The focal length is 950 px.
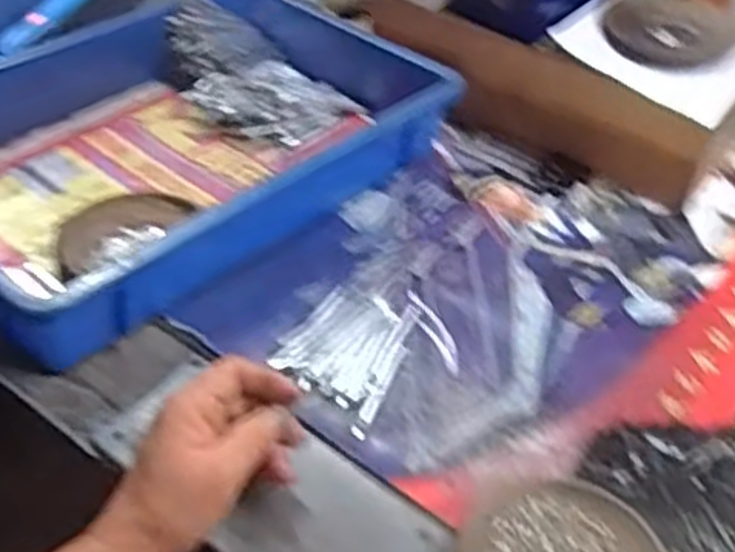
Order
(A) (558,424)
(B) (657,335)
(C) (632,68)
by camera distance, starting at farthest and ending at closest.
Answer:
(C) (632,68) > (B) (657,335) > (A) (558,424)

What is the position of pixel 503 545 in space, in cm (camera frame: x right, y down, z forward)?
(7.6, 15.1, 54.7)

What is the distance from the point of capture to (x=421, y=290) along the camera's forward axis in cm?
71.8

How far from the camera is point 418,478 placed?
582 millimetres

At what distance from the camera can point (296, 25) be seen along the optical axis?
0.923 m

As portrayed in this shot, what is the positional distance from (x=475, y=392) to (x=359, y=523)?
135 millimetres

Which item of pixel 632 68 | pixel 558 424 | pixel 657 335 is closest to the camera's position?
pixel 558 424

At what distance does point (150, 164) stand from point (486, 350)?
12.78 inches

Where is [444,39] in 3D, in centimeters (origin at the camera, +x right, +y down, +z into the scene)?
(6.8, -20.8, 83.2)

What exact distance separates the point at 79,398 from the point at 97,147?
272 millimetres

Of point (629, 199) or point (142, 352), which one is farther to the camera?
point (629, 199)

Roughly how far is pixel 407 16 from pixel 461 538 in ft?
1.551

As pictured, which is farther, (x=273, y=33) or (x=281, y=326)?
(x=273, y=33)

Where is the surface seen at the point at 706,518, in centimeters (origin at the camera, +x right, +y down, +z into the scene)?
(19.9, 14.2, 57.5)

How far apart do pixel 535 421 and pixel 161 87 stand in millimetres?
468

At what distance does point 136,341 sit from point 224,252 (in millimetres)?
100

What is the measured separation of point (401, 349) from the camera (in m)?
0.665

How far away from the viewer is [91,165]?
76.4 centimetres

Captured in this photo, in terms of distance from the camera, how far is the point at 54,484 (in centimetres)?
74.3

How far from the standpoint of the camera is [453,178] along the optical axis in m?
0.820

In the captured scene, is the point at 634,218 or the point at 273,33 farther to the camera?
the point at 273,33

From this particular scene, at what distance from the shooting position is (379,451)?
0.602 m

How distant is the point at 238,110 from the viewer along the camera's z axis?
831mm
